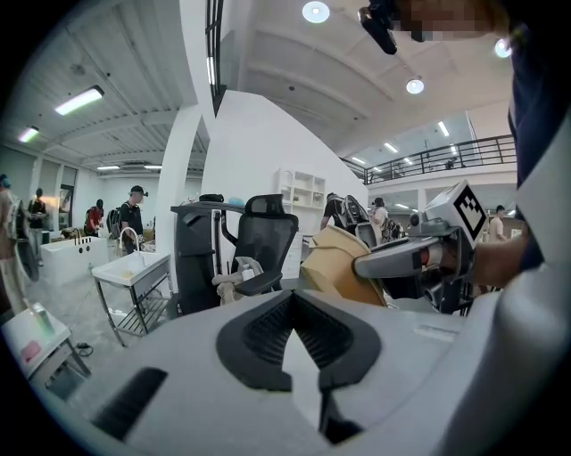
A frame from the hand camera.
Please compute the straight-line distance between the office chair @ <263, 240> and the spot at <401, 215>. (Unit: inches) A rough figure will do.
~300 in.
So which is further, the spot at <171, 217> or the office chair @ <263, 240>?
The spot at <171, 217>.
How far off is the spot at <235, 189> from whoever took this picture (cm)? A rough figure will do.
~223 cm.
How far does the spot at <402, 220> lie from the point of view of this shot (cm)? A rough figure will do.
~561 cm.
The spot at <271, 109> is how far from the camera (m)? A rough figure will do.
~2.36 m.
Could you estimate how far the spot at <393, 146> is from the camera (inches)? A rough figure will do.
~188 in.
